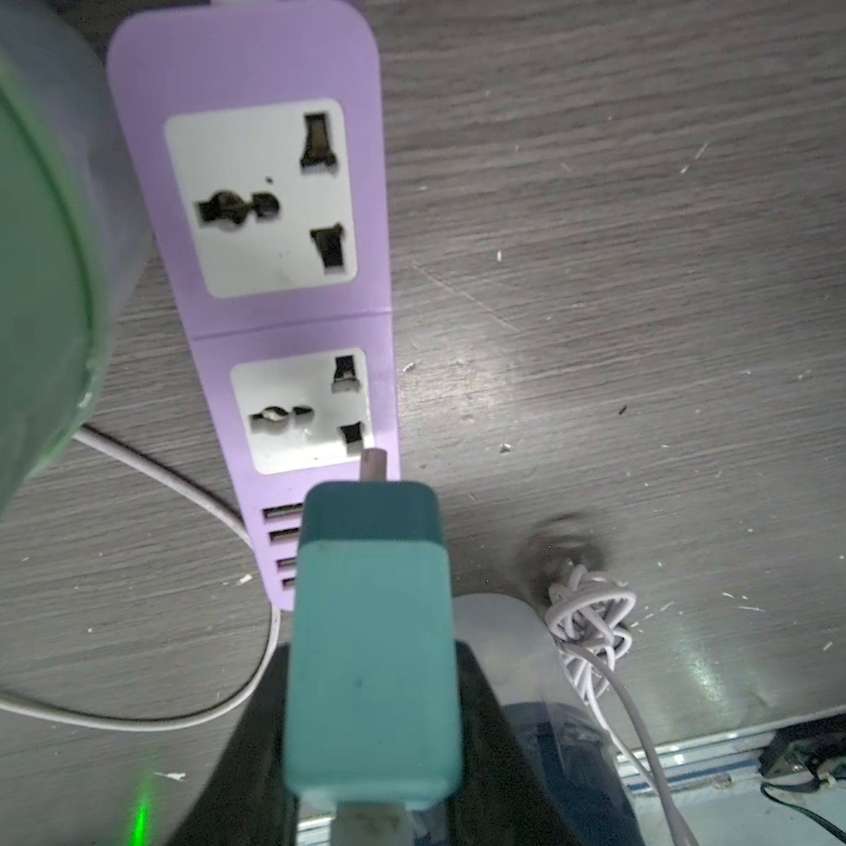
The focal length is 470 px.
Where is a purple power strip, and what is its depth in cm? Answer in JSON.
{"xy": [193, 60], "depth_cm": 7.7}
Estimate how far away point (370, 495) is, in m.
0.084
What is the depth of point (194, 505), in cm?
17.3
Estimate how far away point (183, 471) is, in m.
0.164
